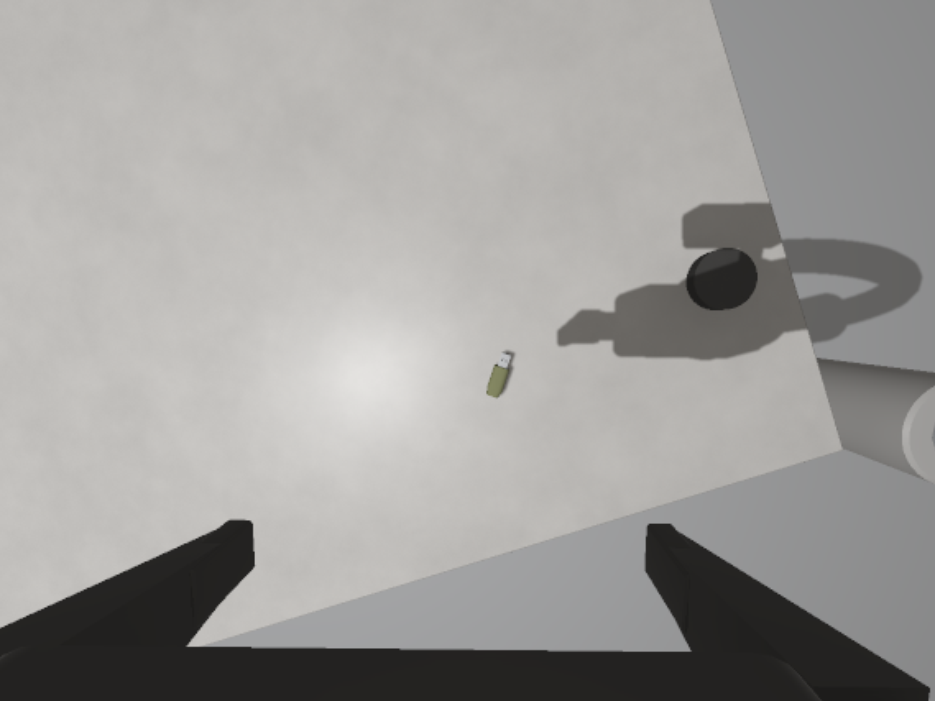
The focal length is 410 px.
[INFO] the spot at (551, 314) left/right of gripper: Right
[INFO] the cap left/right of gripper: Right
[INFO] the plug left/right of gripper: Right
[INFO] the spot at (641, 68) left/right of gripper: Right
